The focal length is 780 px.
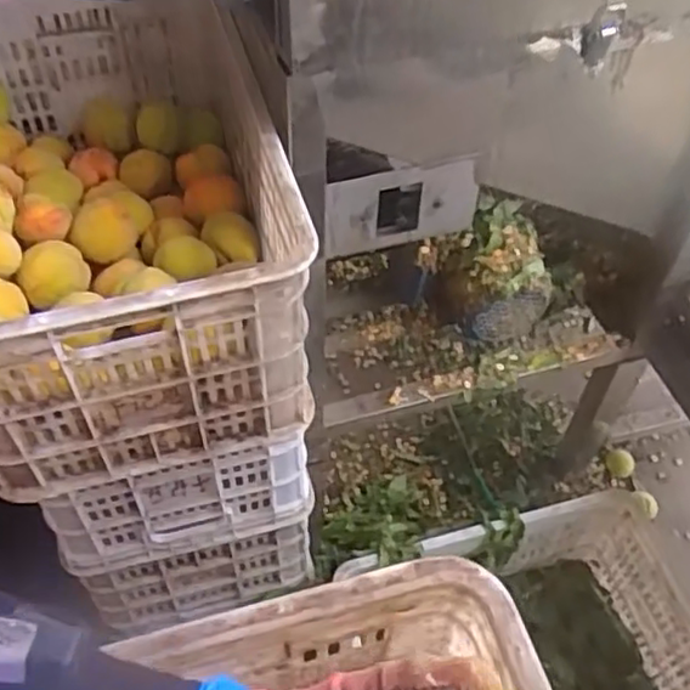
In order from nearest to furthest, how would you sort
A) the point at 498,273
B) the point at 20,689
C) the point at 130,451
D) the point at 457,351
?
the point at 20,689, the point at 130,451, the point at 498,273, the point at 457,351

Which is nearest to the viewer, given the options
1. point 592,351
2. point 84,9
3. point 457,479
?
point 84,9

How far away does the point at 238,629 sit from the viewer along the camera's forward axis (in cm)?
45.5

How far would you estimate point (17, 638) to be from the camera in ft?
0.976

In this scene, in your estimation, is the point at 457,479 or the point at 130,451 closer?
the point at 130,451

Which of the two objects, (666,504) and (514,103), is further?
(666,504)

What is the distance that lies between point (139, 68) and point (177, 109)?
2.83 inches

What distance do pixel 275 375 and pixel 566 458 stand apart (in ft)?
3.259

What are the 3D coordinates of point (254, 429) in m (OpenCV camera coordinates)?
(-0.096, 0.089, 0.823)

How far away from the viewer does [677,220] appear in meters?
1.116

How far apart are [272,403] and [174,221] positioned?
235 millimetres

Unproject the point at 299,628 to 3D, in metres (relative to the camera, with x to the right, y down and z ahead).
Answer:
(-0.027, 0.167, 0.462)

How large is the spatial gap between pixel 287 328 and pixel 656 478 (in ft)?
4.023

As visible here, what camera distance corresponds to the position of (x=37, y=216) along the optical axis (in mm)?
795

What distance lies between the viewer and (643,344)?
1296 mm

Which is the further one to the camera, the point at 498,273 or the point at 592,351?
the point at 592,351

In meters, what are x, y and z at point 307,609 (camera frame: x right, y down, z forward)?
(-0.022, 0.155, 0.463)

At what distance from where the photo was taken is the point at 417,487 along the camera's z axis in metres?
1.607

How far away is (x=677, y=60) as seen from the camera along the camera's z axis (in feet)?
2.887

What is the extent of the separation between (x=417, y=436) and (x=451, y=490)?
0.140 m

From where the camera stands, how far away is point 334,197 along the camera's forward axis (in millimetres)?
856

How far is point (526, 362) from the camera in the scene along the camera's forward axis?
4.057 feet

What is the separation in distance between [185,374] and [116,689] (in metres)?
0.400
